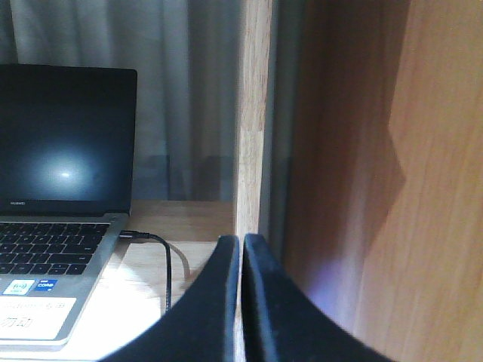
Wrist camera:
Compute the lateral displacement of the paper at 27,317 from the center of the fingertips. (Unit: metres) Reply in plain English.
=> The lateral move that lines the hand up with the paper at 27,317 is 0.190 metres to the left.
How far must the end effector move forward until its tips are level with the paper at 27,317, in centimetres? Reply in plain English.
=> The approach depth from the fingertips to the paper at 27,317 is about 17.1 centimetres.
